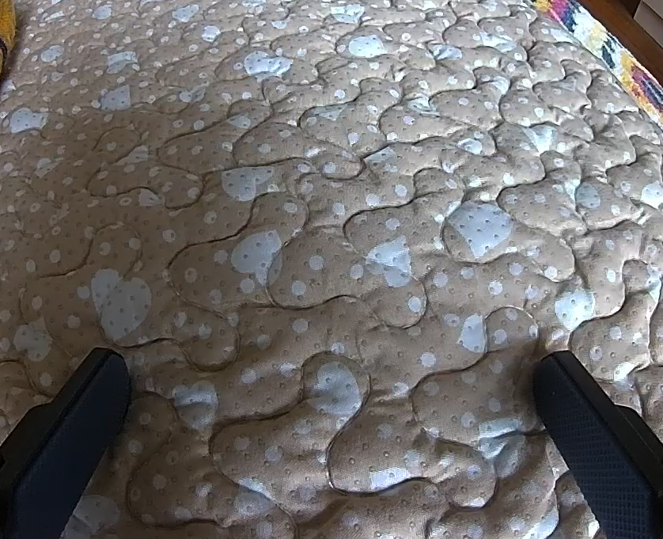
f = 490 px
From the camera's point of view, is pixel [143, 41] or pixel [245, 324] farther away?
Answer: pixel [143, 41]
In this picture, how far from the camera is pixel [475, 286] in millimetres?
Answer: 118 millimetres
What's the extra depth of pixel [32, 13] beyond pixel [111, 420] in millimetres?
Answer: 107 millimetres
